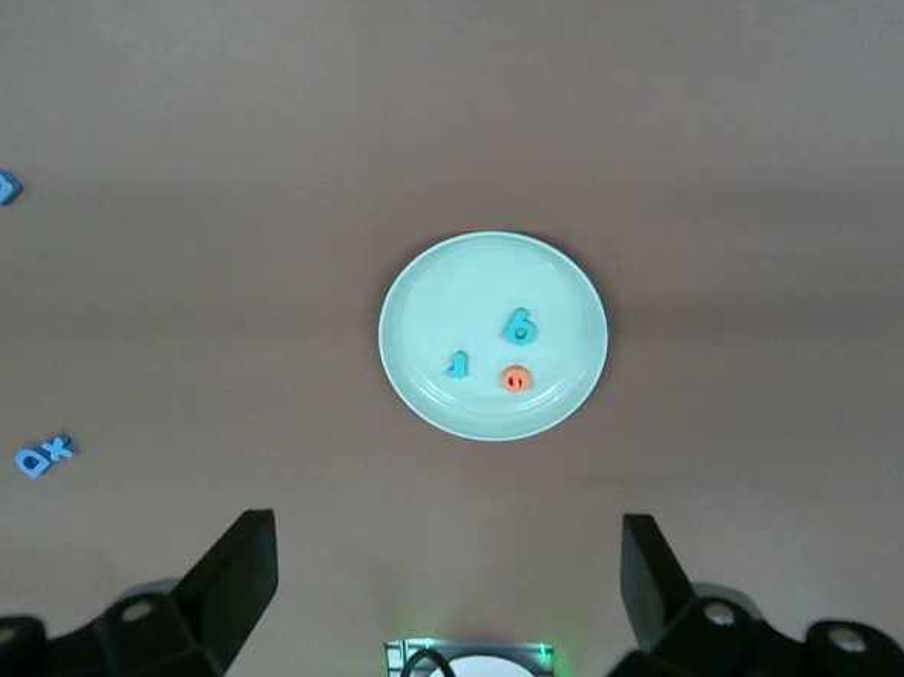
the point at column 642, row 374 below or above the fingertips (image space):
above
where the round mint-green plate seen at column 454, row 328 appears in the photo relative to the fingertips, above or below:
above
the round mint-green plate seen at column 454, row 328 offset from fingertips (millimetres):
left by 21, up by 2, forward by 370
